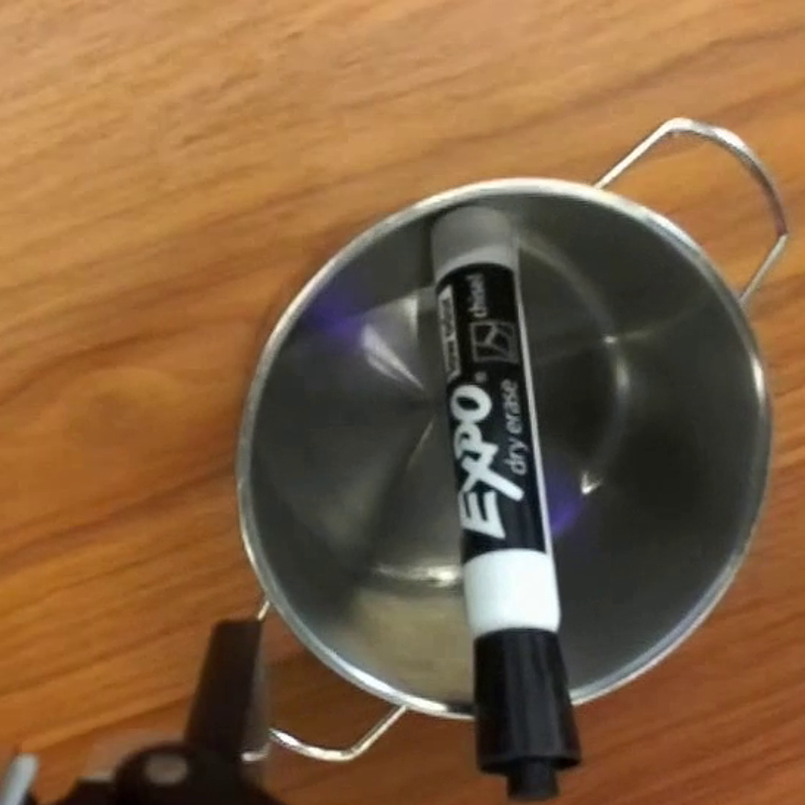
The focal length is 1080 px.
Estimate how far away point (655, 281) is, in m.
0.199
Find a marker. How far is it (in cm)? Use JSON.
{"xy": [522, 685], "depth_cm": 16.8}
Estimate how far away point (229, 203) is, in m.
0.233
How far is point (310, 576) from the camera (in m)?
0.223
